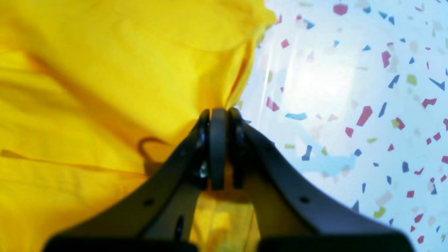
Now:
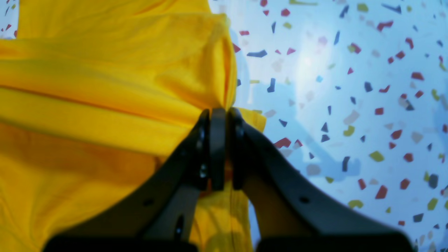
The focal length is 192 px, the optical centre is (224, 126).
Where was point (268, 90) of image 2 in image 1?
[305, 158]
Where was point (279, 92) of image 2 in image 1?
[315, 162]
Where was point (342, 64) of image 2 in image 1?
[383, 140]
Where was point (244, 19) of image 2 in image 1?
[290, 76]
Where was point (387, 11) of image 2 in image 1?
[435, 88]
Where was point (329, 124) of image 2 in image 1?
[361, 202]
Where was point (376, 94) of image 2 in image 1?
[411, 176]
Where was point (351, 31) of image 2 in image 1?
[397, 105]
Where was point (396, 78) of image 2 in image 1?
[433, 161]
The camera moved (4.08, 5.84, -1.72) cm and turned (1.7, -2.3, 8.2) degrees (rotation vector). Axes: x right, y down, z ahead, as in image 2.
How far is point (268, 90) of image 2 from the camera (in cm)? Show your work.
Same point in image 1: (305, 158)
Lens distortion: small
With the camera's turn undone = (305, 158) rotated by (-1.7, 2.3, -8.2) degrees = (319, 152)
Disparity in y = 152 - 90 = 62 px
Pixels from centre = 152 - 126 = 26 px
Depth = (focal length · move down - pixels from centre · move ahead) / disparity = (192 · 5.84 - 26 · (-1.72)) / 62 = (1121.28 - (-44.72)) / 62 = 1166 / 62 = 18.8 cm
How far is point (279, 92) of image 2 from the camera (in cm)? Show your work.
Same point in image 1: (315, 162)
Lens distortion: small
With the camera's turn undone = (315, 162) rotated by (-1.7, 2.3, -8.2) degrees = (330, 154)
Disparity in y = 154 - 92 = 62 px
Pixels from centre = 154 - 126 = 28 px
Depth = (focal length · move down - pixels from centre · move ahead) / disparity = (192 · 5.84 - 28 · (-1.72)) / 62 = (1121.28 - (-48.16)) / 62 = 1169.44 / 62 = 18.9 cm
